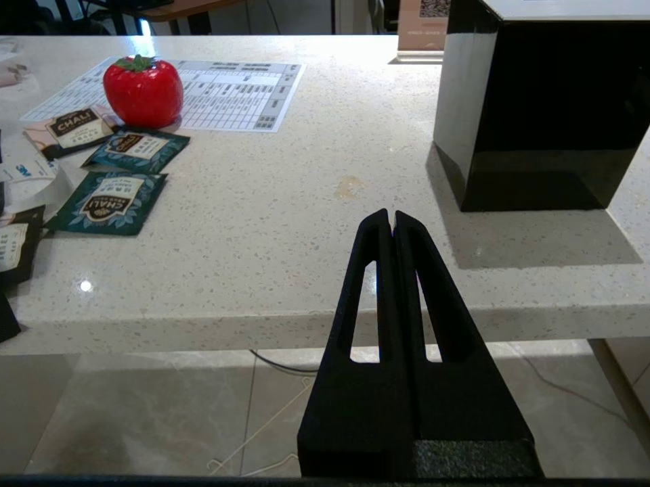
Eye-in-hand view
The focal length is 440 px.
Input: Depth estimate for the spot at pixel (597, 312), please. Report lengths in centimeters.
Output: Roughly 29.6 centimeters
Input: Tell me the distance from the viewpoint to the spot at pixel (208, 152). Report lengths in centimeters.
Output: Roughly 46.5 centimeters
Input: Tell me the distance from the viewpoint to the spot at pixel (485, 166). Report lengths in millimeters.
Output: Roughly 340 millimeters
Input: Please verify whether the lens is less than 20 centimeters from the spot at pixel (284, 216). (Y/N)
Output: N
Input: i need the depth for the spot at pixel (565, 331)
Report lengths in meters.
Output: Roughly 0.306 meters
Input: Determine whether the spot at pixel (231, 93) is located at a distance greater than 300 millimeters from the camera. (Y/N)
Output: Y
